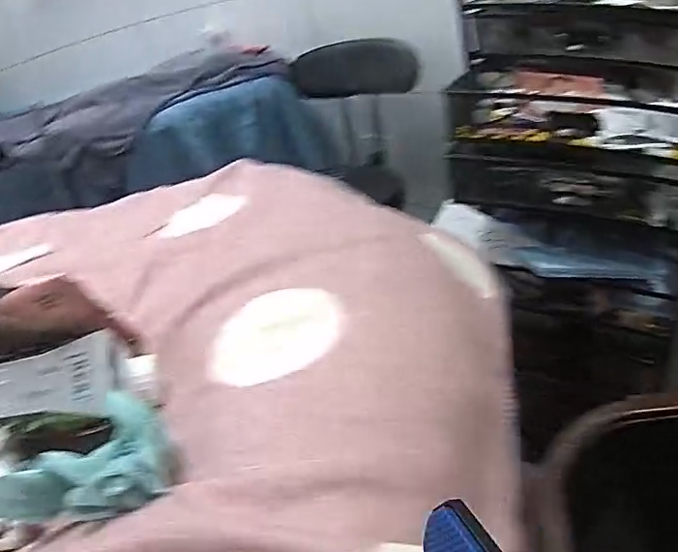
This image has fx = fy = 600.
Would you say the spot at (89, 261) or the spot at (66, 231) is farther from the camera? The more distant is the spot at (66, 231).
Let me know the depth of the spot at (662, 96). 66.3 centimetres, roughly.
The spot at (65, 6) vs the spot at (207, 112), which is nearer the lens? It looks like the spot at (207, 112) is nearer.
Quick check: how far is the spot at (455, 35) from the spot at (65, 6)? The distance is about 131.9 centimetres.
